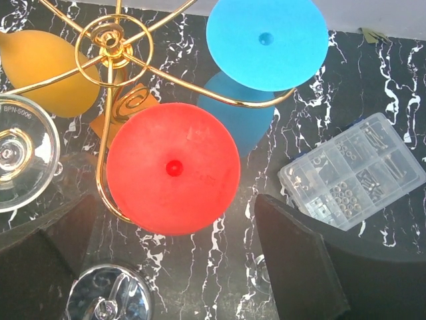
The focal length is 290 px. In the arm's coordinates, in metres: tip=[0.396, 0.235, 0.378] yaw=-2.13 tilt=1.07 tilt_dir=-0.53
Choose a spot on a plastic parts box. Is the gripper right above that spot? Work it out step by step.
Plastic parts box: pixel (351, 170)
Spot straight below the gripper: (175, 201)
Offset right in the image ≈ 0.275 m
Offset up in the image ≈ 0.068 m
Image right, in the arm's axes = (cos(yaw), sin(yaw)) = (cos(-2.13), sin(-2.13)) = (-0.531, -0.848)
Image up, in the arm's axes = (-sin(yaw), cos(yaw)) = (0.848, -0.531)
Move = offset right × image right + offset up × image up = 0.275 × (-0.531, -0.848) + 0.068 × (0.848, -0.531) = (-0.088, -0.269) m
Goal = tip + move = (0.396, 0.235) + (-0.088, -0.269) = (0.308, -0.034) m
Distance to move = √((-0.088)² + (-0.269)²) = 0.283 m
Lined up (within 0.02 m)? 0.283 ≥ 0.02, so no
